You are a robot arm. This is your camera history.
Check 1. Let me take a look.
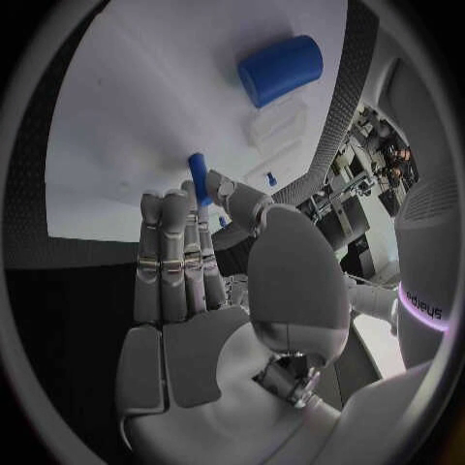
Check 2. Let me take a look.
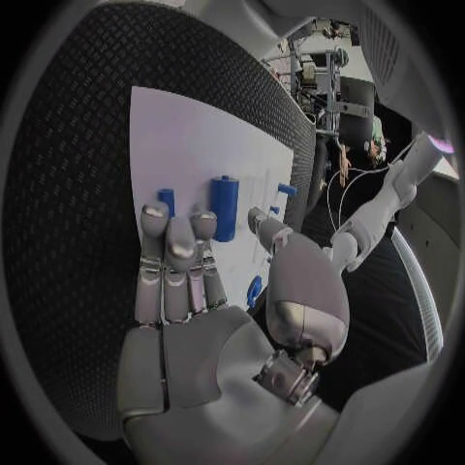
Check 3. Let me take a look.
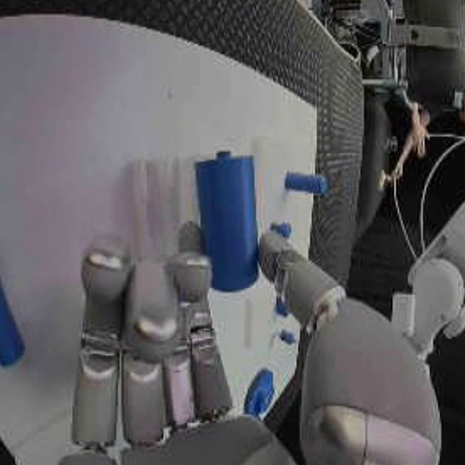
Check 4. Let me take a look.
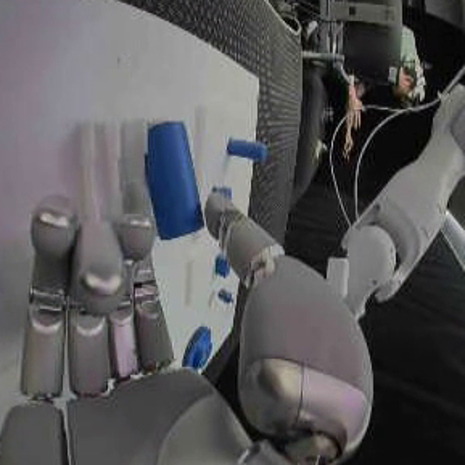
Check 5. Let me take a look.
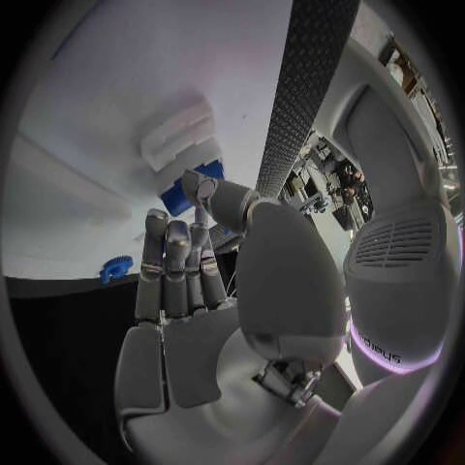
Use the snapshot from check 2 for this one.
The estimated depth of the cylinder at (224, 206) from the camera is 0.144 m.
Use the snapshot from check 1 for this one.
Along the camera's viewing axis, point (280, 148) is 0.175 m out.
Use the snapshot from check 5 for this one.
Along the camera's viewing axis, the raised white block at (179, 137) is 0.085 m out.
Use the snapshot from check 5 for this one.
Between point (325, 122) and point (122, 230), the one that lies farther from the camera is point (325, 122).
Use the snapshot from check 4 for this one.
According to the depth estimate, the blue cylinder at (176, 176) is 0.128 m from the camera.
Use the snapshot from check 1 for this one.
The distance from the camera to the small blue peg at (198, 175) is 0.110 m.
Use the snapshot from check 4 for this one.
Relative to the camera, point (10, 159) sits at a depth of 0.063 m.
